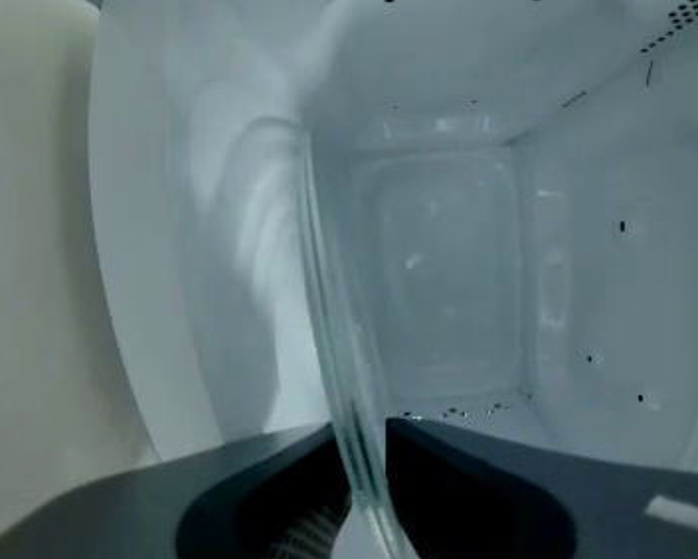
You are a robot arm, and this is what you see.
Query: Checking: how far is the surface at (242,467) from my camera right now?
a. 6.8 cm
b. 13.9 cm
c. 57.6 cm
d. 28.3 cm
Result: a.
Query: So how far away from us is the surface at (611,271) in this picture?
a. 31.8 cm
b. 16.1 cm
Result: b.
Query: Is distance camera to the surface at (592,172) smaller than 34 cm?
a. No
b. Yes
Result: b.
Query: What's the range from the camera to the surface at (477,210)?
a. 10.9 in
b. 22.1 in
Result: a.
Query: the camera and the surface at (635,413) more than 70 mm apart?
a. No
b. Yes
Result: b.
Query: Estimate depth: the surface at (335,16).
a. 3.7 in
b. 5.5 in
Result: a.
